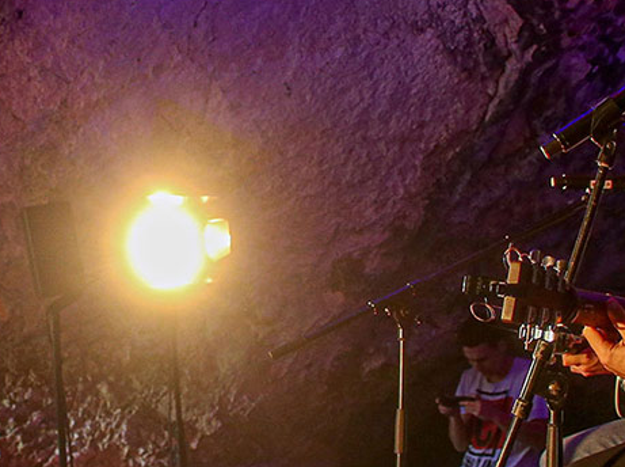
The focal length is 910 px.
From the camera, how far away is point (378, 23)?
173 inches

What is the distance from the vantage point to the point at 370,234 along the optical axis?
4698 millimetres

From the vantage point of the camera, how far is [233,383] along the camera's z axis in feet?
15.7

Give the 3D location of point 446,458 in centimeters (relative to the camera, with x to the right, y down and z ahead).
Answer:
(94, 157, 634)

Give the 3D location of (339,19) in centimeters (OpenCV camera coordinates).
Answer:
(13, -100, 441)

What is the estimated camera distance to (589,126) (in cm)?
256

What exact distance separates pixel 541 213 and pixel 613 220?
52 cm

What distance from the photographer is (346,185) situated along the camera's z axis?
460 cm

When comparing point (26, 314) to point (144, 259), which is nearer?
point (144, 259)

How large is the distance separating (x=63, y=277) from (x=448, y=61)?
6.75ft

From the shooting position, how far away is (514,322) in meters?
2.10

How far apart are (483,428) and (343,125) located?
1795 millimetres

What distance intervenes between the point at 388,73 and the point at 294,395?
5.82 ft

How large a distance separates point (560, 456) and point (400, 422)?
0.66 meters

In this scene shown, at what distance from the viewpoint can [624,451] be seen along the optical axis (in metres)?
2.26

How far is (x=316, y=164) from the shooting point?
4571mm

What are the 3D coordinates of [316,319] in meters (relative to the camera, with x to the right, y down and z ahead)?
(0.02, 0.45, 4.78)

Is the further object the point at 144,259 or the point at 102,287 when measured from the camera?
the point at 102,287

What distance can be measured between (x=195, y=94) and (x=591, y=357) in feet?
8.94

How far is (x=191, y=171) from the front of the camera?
4540 millimetres
